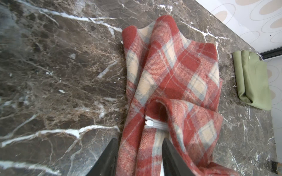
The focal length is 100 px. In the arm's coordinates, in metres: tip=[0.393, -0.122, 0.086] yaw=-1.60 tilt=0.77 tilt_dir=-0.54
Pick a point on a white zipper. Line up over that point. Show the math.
White zipper: pixel (150, 123)
Going straight down, the gripper lands at: (122, 132)
Gap right in the picture ≈ 0.033 m
Gap up in the picture ≈ 0.012 m
Picture right, in the arm's axes = (cos(yaw), sin(yaw)) = (cos(-1.60), sin(-1.60)) = (-0.029, -1.000)
Picture up, in the arm's axes = (-sin(yaw), cos(yaw)) = (1.000, -0.029)
Move = gap right · picture right + gap up · picture up = 0.033 · (-0.029, -1.000) + 0.012 · (1.000, -0.029) = (0.011, -0.033) m
Target = tip + move = (0.393, -0.122) + (0.011, -0.033) = (0.404, -0.155) m
Length of the move = √(0.011² + (-0.033)²) = 0.035 m
Already lined up (within 0.02 m)? 0.035 ≥ 0.02, so no
